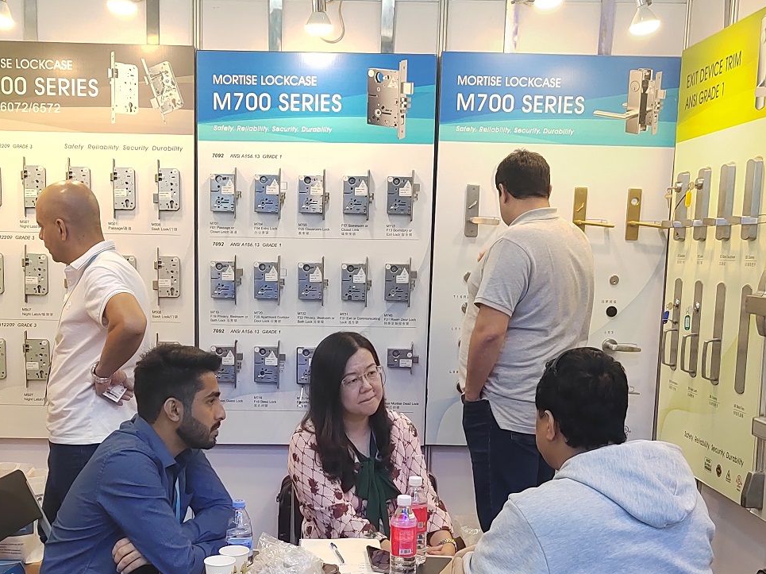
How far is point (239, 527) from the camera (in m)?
2.554
